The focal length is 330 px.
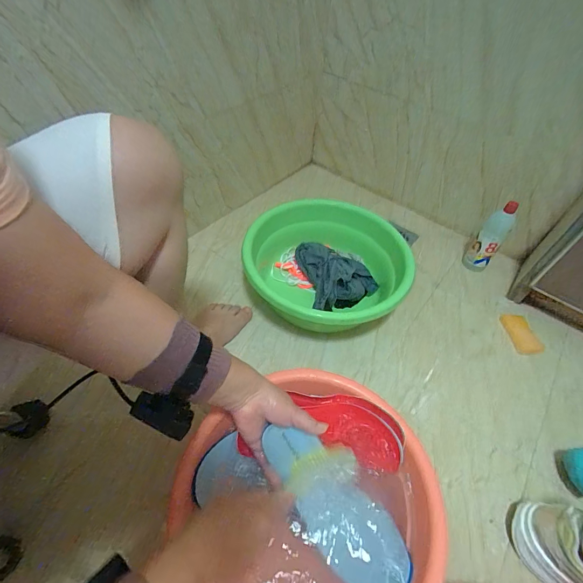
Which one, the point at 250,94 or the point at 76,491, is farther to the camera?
the point at 250,94

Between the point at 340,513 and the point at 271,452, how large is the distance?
0.12 m

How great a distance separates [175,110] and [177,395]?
57.5cm

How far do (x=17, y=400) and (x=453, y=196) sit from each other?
1.11m

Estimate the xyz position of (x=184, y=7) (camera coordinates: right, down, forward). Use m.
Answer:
(-0.195, -0.518, 0.603)

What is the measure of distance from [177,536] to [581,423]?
0.73 m

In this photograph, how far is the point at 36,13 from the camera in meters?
0.44

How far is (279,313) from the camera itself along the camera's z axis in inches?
29.09

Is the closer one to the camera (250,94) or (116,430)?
(116,430)

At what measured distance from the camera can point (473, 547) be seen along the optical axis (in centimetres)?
50.0

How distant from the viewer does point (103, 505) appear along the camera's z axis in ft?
1.69

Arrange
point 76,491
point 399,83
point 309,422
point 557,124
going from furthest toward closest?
point 399,83
point 557,124
point 76,491
point 309,422

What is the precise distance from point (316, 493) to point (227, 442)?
0.473ft

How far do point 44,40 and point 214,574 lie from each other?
73.8 centimetres

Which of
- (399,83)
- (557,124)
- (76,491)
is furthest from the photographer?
(399,83)

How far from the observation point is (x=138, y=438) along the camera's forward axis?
0.57 meters

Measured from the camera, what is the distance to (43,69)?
48.0 centimetres

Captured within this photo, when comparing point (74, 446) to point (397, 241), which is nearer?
point (74, 446)

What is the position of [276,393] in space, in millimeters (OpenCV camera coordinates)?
(-20, 136, 443)

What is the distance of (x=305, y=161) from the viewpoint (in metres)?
1.14

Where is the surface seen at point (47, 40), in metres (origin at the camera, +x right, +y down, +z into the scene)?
(-0.344, -0.353, 0.466)

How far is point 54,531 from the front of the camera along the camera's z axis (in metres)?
0.48

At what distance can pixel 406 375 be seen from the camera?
2.217ft
